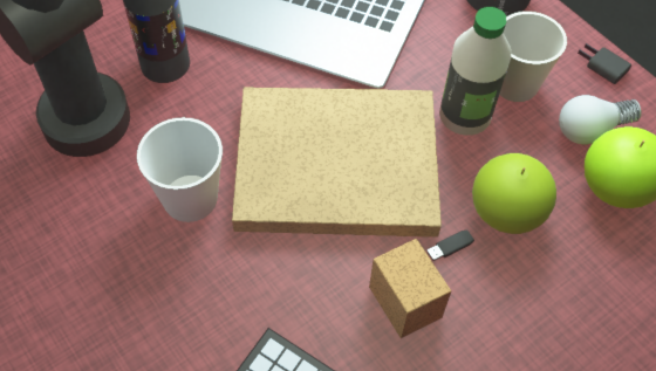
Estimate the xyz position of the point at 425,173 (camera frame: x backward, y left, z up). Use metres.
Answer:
(-0.893, -0.103, 0.012)

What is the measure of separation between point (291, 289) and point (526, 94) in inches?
13.82

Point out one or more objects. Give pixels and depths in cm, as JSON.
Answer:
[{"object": "cup", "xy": [531, 45], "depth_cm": 96.8}, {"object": "bulb", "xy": [595, 117], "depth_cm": 90.5}, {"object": "charger", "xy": [606, 63], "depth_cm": 98.7}]

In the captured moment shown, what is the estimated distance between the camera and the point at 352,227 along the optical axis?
0.868m

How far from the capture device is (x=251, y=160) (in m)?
0.897

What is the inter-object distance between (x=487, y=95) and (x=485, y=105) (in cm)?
1.9

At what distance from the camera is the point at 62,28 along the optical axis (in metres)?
0.771

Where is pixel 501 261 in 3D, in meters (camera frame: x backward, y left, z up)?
(-0.870, -0.176, -0.077)

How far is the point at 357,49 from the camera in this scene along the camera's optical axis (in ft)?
3.272

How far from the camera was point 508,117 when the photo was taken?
964mm

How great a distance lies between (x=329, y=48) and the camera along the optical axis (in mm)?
997

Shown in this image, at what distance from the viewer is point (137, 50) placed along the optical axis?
3.111 feet

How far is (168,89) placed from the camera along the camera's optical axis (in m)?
0.977
